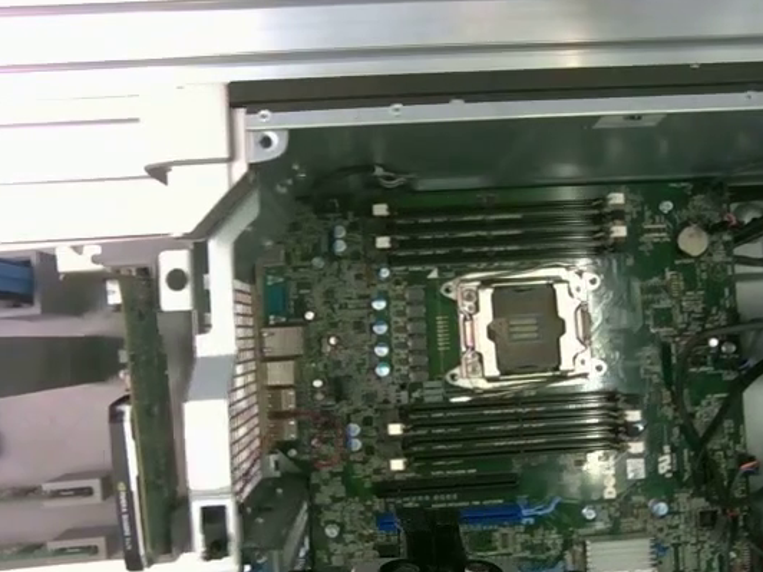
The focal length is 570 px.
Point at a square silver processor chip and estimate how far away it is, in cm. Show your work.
Position in the image: (525, 320)
Edge pixels: (460, 332), (590, 322)
Size in pixels = √((590 - 460)² + (332 - 322)²) = 130 px
True size ≈ 8.4 cm
Depth = focal length · true size / size in pixels = 570 · 8.4 / 130 = 36.8 cm
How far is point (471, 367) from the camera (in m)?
0.357
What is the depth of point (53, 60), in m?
0.380
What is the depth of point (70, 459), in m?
0.363
